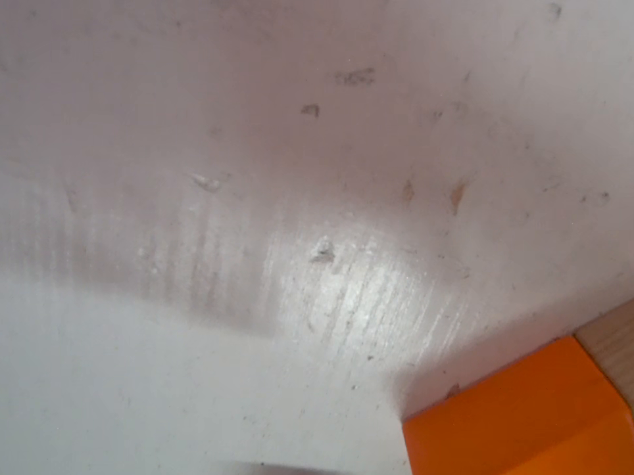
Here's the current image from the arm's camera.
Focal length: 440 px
(1) How far away does point [140, 448] sit from the point where this was shot?
Solution: 13.3cm
(2) please estimate depth for point [597, 373]
Solution: 10.8cm
(3) I want to know how far point [577, 286] is from the camera.
Solution: 11.6cm
(4) For this image, determine the depth of point [448, 10].
Solution: 8.7cm
(5) Pick the nearer of point [307, 163] and point [409, 349].
Solution: Point [307, 163]
(6) In the actual world, point [409, 349] is how far from point [448, 10]?
Solution: 8.1cm
(7) the camera and point [307, 461] less than 30cm apart?
Solution: Yep
